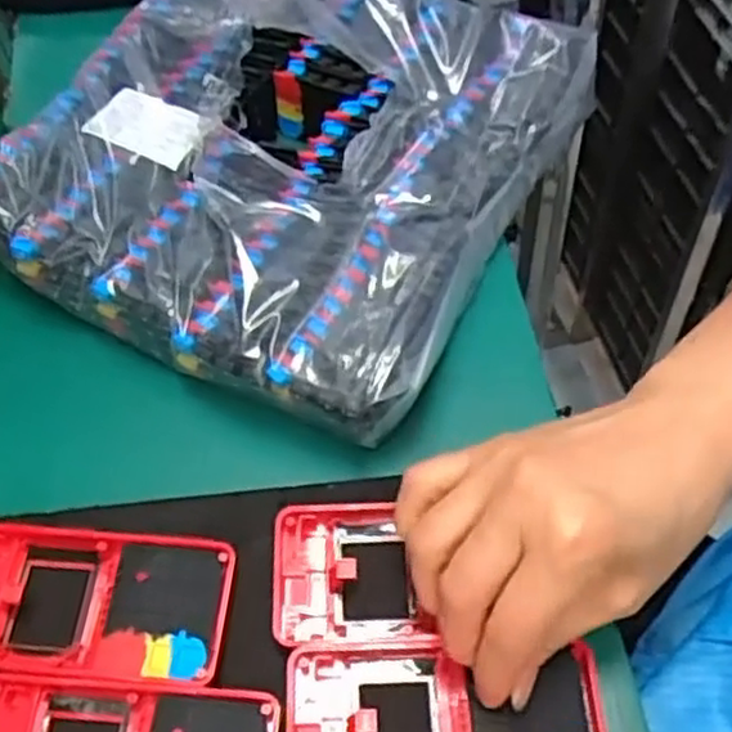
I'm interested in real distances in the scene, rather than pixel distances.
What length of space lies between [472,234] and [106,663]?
0.889 feet

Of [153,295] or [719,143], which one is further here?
[719,143]

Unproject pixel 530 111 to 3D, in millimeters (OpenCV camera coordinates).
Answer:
(90, -140, 480)

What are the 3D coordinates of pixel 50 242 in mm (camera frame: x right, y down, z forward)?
(-161, -63, 444)

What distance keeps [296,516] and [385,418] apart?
0.201 ft

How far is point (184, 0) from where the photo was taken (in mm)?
566

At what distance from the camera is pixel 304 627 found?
36.1cm

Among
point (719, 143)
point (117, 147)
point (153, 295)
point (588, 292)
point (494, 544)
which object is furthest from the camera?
point (588, 292)

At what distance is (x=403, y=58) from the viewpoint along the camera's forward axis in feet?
1.71

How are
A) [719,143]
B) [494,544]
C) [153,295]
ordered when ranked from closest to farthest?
[494,544] < [153,295] < [719,143]

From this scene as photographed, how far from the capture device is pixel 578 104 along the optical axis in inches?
20.21

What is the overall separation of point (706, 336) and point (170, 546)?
245 mm

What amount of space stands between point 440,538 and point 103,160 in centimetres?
29.0

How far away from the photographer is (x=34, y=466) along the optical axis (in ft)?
1.62

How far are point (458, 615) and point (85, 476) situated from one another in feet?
0.83

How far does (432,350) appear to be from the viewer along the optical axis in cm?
41.3

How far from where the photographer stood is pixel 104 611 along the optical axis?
1.213 feet

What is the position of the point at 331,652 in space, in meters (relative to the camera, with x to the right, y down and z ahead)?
(-0.014, 0.117, 0.350)

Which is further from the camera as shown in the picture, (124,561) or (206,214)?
(206,214)

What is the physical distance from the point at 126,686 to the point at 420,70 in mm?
368

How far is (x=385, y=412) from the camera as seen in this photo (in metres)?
0.40

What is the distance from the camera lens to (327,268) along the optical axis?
0.43 m

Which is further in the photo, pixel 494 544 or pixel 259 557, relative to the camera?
pixel 259 557
